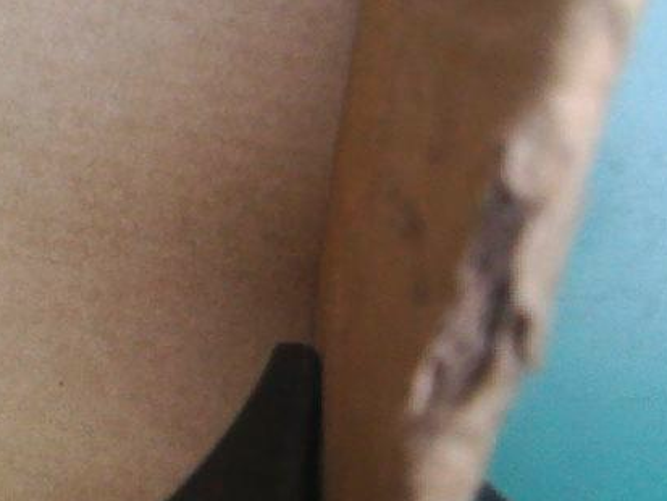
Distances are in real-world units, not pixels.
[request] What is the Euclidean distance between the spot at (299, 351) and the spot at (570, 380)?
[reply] around 71 mm
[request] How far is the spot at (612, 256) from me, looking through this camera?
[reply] around 153 mm
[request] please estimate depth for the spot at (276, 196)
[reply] around 149 mm
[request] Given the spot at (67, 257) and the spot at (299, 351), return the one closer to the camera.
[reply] the spot at (299, 351)
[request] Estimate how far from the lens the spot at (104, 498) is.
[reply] around 171 mm
